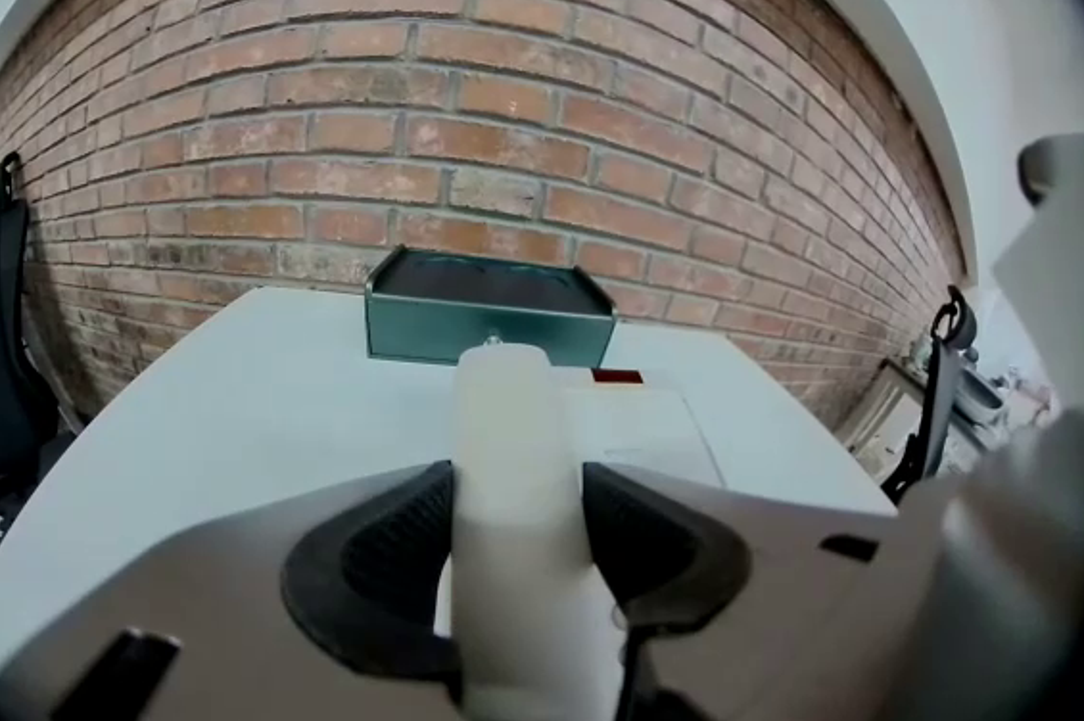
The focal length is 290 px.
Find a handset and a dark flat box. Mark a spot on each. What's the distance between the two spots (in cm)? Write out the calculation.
Handset: pixel (515, 486), depth ~ 8.6 cm
Dark flat box: pixel (490, 313), depth ~ 26.1 cm
Gap in the image plane ~ 6.6 cm
Depth gap = 26.1 - 8.6 = 17.5 cm
Distance = sqrt(gap in the image plane**2 + depth gap**2) = sqrt(6.6**2 + 17.5**2) = 18.7 cm
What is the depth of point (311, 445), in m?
0.176
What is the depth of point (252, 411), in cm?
18.4
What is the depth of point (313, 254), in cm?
35.1
